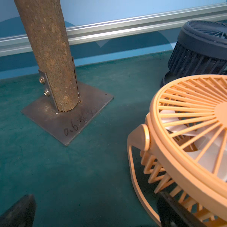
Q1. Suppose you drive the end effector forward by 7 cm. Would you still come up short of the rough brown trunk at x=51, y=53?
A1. Yes

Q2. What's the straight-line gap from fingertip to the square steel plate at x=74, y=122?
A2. 15.1 cm

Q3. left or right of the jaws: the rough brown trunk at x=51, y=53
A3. Left

